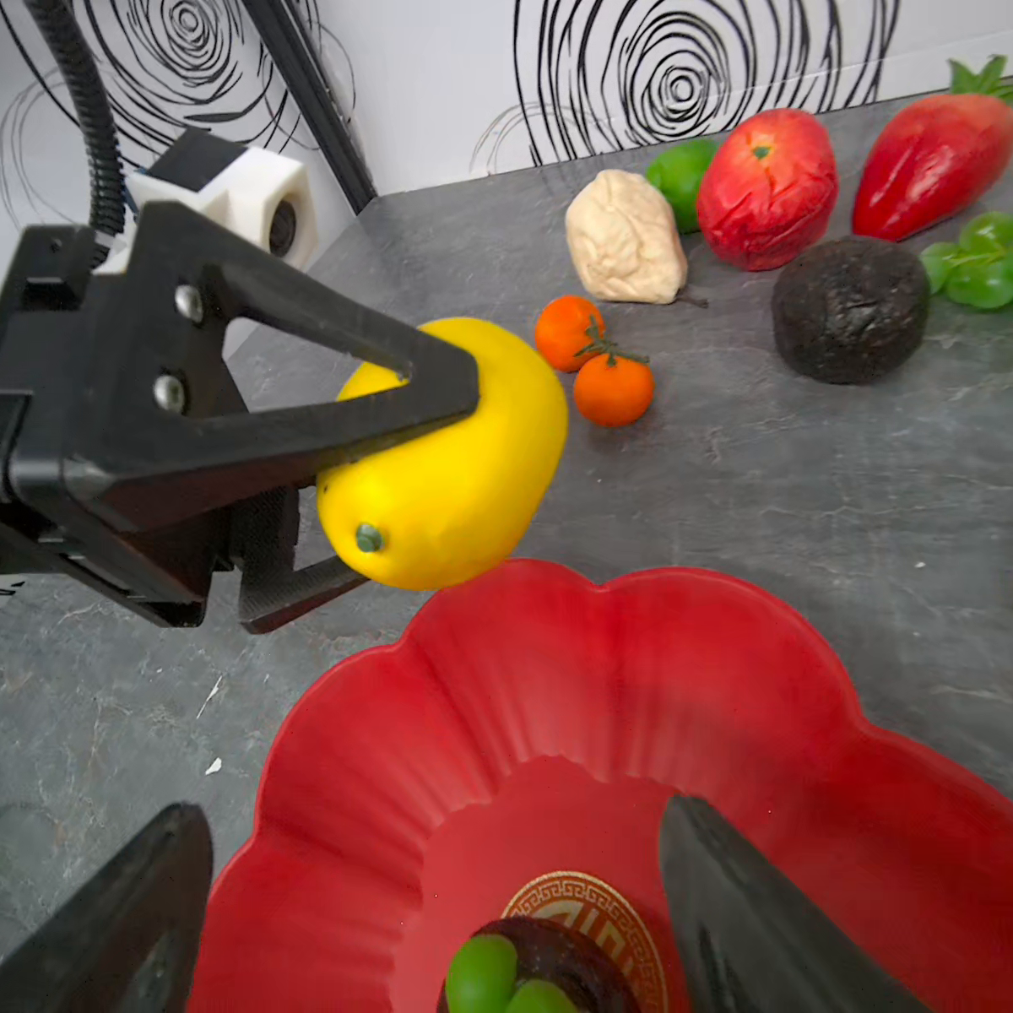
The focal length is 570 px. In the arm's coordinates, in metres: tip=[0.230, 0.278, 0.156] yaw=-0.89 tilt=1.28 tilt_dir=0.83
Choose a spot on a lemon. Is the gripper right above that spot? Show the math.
Lemon: at (425, 511)
Spot straight below the gripper: (595, 941)
Error right in the picture ~ 0.005 m, ignoring height (the point only appears left of the landing spot because of the viewpoint)
Error up in the picture ~ 0.056 m
Picture right, in the arm's axes = (cos(yaw), sin(yaw)) = (cos(-0.89), sin(-0.89)) = (0.629, -0.777)
Picture up, in the arm's axes = (-sin(yaw), cos(yaw)) = (0.777, 0.629)
Move = error right * picture right + error up * picture up = 0.005 * (0.629, -0.777) + 0.056 * (0.777, 0.629) = (0.047, 0.031) m
Target = tip + move = (0.230, 0.278) + (0.047, 0.031) = (0.277, 0.309) m
Length of the move = sqrt(0.047**2 + 0.031**2) = 0.056 m
Lined up (within 0.02 m)? 0.056 >= 0.02, so no
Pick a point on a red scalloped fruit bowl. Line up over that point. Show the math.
Red scalloped fruit bowl: at (487, 754)
Spot straight below the gripper: (595, 941)
Error right in the picture ~ -0.039 m
Error up in the picture ~ 0.068 m
Picture right, in the arm's axes = (cos(yaw), sin(yaw)) = (cos(-0.89), sin(-0.89)) = (0.629, -0.777)
Picture up, in the arm's axes = (-sin(yaw), cos(yaw)) = (0.777, 0.629)
Move = error right * picture right + error up * picture up = -0.039 * (0.629, -0.777) + 0.068 * (0.777, 0.629) = (0.028, 0.073) m
Target = tip + move = (0.230, 0.278) + (0.028, 0.073) = (0.258, 0.351) m
Length of the move = sqrt(0.028**2 + 0.073**2) = 0.078 m
Lined up before the move (within 0.02 m)? 0.078 >= 0.02, so no
